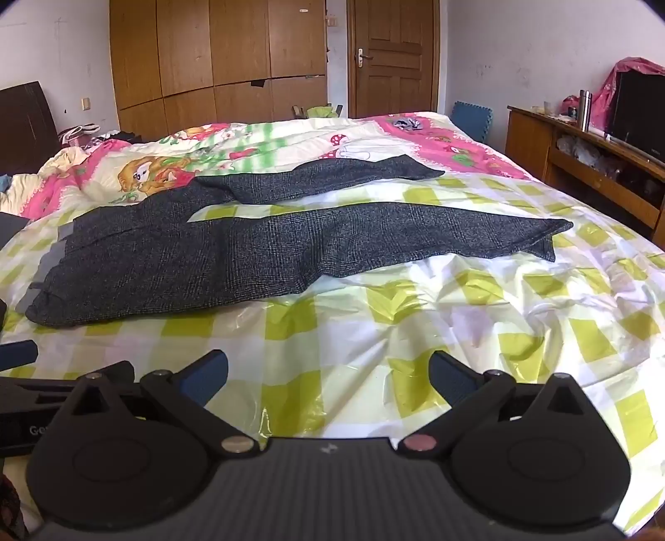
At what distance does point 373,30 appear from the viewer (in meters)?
2.118

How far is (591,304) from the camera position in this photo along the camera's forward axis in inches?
11.48

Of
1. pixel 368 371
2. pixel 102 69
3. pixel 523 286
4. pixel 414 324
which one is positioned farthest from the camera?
pixel 102 69

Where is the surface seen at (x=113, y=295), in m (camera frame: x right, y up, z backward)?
(-0.254, -0.022, -0.302)

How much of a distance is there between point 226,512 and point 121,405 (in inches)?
1.72

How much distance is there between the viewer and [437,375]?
0.116 meters

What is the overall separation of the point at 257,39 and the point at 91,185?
66.65 inches

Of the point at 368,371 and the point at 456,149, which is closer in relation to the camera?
the point at 368,371

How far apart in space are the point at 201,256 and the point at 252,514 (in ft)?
1.124

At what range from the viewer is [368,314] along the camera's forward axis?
0.964ft

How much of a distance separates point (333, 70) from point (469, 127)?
1295 mm

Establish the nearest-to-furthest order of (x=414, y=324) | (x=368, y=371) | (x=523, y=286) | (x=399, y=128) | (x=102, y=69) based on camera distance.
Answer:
(x=368, y=371), (x=414, y=324), (x=523, y=286), (x=399, y=128), (x=102, y=69)

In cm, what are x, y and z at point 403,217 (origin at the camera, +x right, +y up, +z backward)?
(11.0, 8.7, -44.1)

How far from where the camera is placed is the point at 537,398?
2.58 inches

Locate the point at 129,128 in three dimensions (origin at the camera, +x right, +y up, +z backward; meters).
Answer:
(-1.590, 1.180, -1.887)

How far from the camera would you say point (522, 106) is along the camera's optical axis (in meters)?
1.571

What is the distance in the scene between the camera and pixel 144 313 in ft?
0.986

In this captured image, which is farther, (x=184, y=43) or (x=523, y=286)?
(x=184, y=43)

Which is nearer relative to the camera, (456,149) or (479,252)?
(479,252)

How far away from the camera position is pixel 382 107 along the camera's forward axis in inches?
102.05

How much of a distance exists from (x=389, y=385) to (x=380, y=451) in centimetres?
18.1

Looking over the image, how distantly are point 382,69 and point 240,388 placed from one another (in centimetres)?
297.0

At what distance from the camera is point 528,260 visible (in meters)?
0.378
